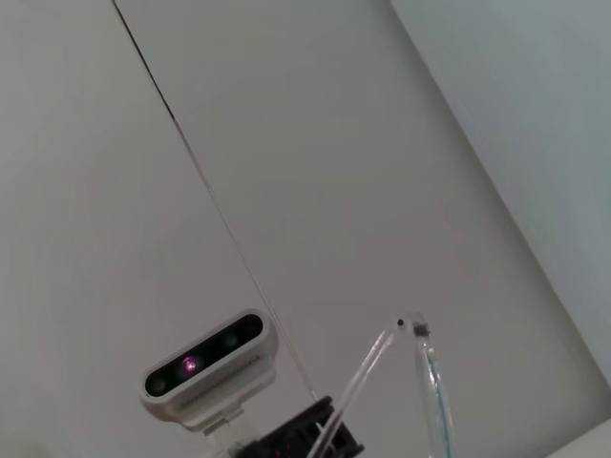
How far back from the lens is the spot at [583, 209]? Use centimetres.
67.2 centimetres
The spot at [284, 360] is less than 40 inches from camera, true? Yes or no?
yes
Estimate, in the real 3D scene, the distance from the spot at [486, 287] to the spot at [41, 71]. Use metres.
0.665 metres
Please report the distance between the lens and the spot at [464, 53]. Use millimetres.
727 millimetres
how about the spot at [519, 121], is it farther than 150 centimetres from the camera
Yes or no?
no
